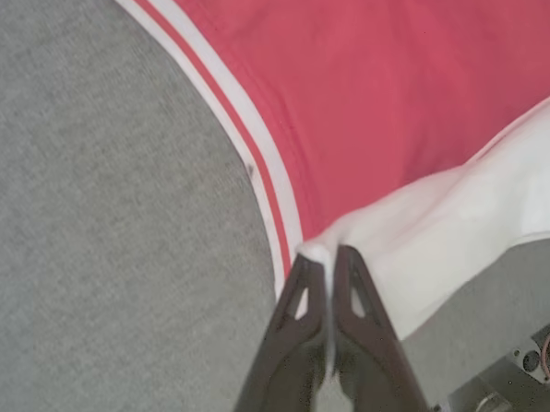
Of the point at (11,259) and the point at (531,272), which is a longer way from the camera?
point at (531,272)
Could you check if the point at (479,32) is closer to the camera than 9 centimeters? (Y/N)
N.
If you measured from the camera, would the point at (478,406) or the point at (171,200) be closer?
point at (171,200)
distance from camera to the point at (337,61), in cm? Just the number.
17.8
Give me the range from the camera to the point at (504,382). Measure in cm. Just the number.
45.9
